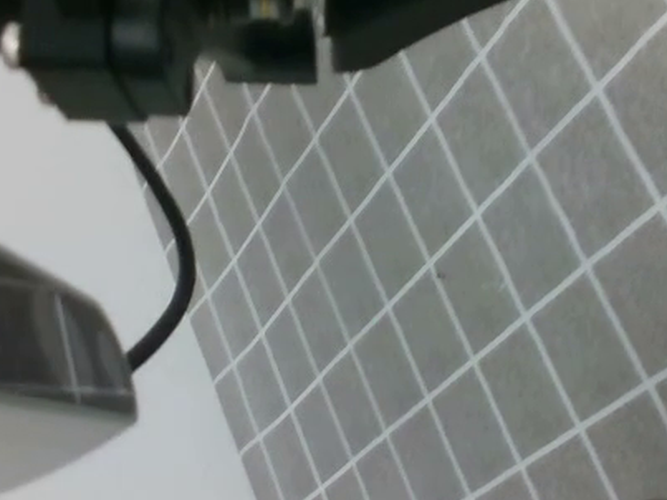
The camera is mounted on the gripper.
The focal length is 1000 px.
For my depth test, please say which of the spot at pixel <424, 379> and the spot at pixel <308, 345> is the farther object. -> spot at pixel <308, 345>
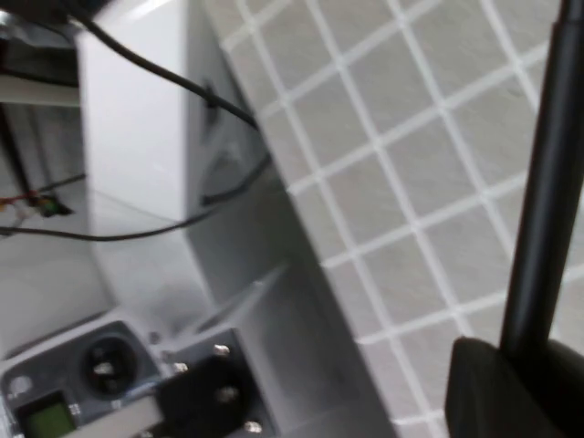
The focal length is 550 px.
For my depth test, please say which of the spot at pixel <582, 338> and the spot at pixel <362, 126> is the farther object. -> spot at pixel <362, 126>
